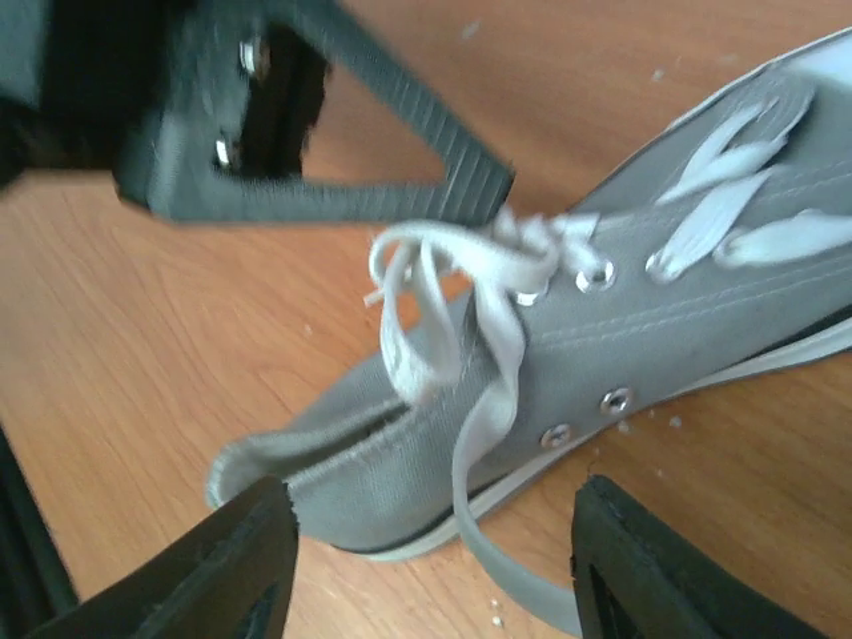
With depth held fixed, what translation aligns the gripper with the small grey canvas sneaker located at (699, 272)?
In the plane perpendicular to the gripper's axis, the tool must move to align with the small grey canvas sneaker located at (699, 272) by 2.5 inches to the right and 1.1 inches up.

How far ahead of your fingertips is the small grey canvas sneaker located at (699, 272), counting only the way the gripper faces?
Along the tool axis, the small grey canvas sneaker located at (699, 272) sits beyond the tool tip by 1.8 inches.

